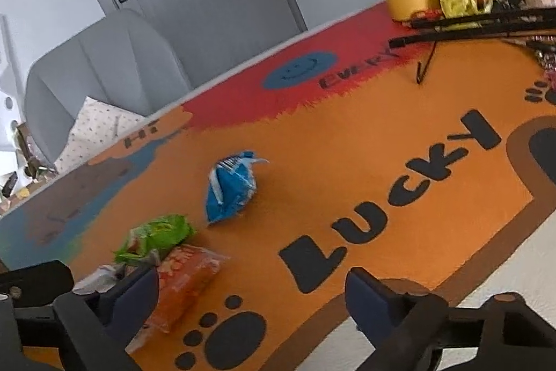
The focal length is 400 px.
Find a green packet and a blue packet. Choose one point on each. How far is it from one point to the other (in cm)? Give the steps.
Green packet: pixel (158, 232), depth ≈ 25.2 cm
Blue packet: pixel (232, 187), depth ≈ 26.0 cm
Offset across the image ≈ 5.5 cm
Depth offset = 26.0 − 25.2 = 0.8 cm
Distance = √(offset across the image² + depth offset²) = √(5.5² + 0.8²) = 5.6 cm
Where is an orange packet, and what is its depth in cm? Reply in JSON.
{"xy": [183, 283], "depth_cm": 21.2}
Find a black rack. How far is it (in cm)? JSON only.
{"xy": [495, 20], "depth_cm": 32.5}
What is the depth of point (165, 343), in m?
0.20
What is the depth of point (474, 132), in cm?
23.0
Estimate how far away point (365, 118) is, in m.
0.30
